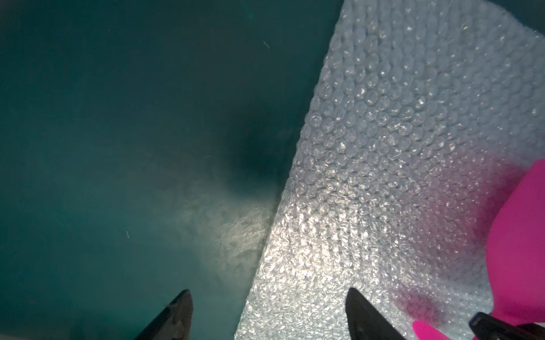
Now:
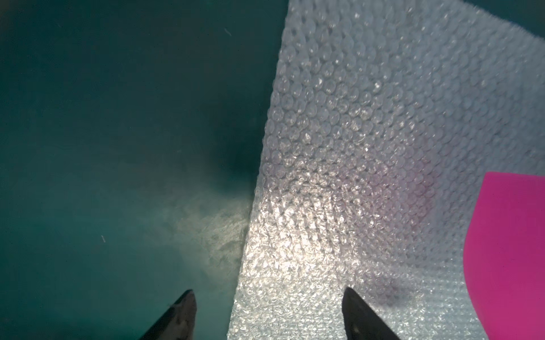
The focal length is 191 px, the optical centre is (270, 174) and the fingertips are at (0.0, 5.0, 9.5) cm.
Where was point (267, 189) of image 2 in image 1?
[294, 194]
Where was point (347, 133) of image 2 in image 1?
[382, 147]
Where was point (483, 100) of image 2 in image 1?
[531, 129]
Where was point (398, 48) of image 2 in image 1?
[448, 65]
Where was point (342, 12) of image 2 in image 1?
[394, 23]
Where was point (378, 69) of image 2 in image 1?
[424, 85]
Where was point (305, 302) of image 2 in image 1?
[317, 314]
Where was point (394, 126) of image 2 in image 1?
[433, 145]
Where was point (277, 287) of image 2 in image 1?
[291, 295]
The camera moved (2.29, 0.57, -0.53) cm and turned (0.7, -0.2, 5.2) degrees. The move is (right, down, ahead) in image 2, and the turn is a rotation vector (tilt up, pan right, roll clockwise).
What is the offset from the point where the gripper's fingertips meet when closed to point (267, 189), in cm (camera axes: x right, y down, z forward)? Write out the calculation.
Same point in image 1: (294, 194)
Lens distortion: small
With the camera's turn undone = (294, 194) rotated by (-0.7, 0.2, -5.2) degrees = (297, 194)
Shift in x = 297 - 267 = 30 px
Pixels from centre = 297 - 270 = 27 px
Depth = (focal length * move right - pixels from centre * move ahead) / shift = (191 * 2.29 - 27 * (-0.53)) / 30 = (437.39 - (-14.31)) / 30 = 451.7 / 30 = 15.1 cm
Right of the camera = (x - centre x) * depth / focal length = (267 - 270) * 15.1 / 191 = -0.2 cm
Down from the camera = (y - centre y) * depth / focal length = (189 - 174) * 15.1 / 191 = 1.2 cm
Offset = (right, down, depth) - fingertips = (-0.2, 1.2, 15.1) - (0.0, 5.0, 9.5) = (-0.2, -3.8, 5.6) cm
Between the fingers? no
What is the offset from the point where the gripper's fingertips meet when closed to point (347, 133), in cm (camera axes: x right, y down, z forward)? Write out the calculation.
Same point in image 1: (382, 147)
Lens distortion: small
With the camera's turn undone = (382, 147) rotated by (-0.7, 0.2, -5.2) degrees = (380, 139)
Shift in x = 380 - 347 = 33 px
Pixels from centre = 380 - 270 = 110 px
Depth = (focal length * move right - pixels from centre * move ahead) / shift = (191 * 2.29 - 110 * (-0.53)) / 33 = (437.39 - (-58.3)) / 33 = 495.69 / 33 = 15.0 cm
Right of the camera ~ 6.1 cm
Down from the camera ~ -3.0 cm
Offset = (right, down, depth) - fingertips = (6.1, -3.0, 15.0) - (0.0, 5.0, 9.5) = (6.1, -8.0, 5.5) cm
Between the fingers? no
